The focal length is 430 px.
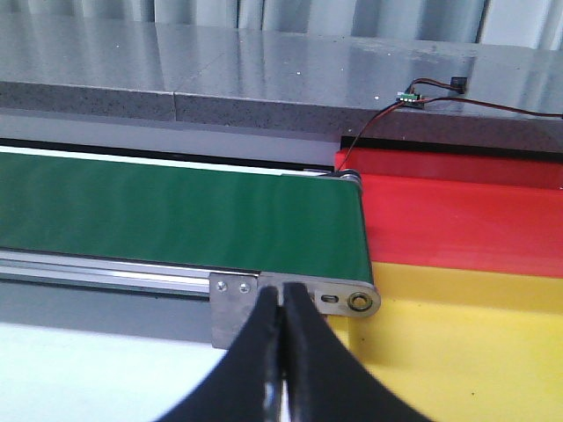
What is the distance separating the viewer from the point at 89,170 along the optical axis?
413 mm

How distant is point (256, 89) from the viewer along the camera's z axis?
23.43 inches

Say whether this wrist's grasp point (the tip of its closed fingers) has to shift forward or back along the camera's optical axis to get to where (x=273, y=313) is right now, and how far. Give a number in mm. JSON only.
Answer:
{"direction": "back", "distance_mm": 22}

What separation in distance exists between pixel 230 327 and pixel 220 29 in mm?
881

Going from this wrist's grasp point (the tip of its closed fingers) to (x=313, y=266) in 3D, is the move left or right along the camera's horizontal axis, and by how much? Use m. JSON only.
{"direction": "right", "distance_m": 0.021}

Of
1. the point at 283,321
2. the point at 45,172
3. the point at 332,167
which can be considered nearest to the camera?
the point at 283,321

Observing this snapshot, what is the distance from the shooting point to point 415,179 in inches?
22.77

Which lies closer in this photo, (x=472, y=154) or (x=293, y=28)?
(x=472, y=154)

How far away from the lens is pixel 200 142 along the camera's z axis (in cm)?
60.0

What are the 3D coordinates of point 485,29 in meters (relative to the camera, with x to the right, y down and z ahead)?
(0.495, -0.411, 1.049)

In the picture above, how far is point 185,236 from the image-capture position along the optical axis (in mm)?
323

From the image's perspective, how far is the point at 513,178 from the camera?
1.876 feet

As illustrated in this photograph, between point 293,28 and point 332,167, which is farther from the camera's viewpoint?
point 293,28

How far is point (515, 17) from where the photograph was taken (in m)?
1.03

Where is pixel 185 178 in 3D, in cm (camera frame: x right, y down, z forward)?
(-8.8, -2.1, 40.6)

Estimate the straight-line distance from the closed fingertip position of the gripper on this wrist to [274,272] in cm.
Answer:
17.5

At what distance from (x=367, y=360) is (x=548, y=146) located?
39.3 centimetres

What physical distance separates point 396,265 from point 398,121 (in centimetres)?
23.7

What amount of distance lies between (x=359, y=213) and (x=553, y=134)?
12.76 inches

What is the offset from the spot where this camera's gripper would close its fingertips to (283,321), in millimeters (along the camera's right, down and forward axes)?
(-2, -6, -24)

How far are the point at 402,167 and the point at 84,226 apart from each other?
1.324ft

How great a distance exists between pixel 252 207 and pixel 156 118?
0.28 meters

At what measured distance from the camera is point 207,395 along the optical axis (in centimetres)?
6.7

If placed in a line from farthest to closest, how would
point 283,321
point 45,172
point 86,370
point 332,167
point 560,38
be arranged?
point 560,38
point 332,167
point 45,172
point 86,370
point 283,321

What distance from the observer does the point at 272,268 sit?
0.966ft

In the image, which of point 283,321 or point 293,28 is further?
point 293,28

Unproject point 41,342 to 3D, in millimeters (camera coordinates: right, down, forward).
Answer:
(-174, 104, 321)
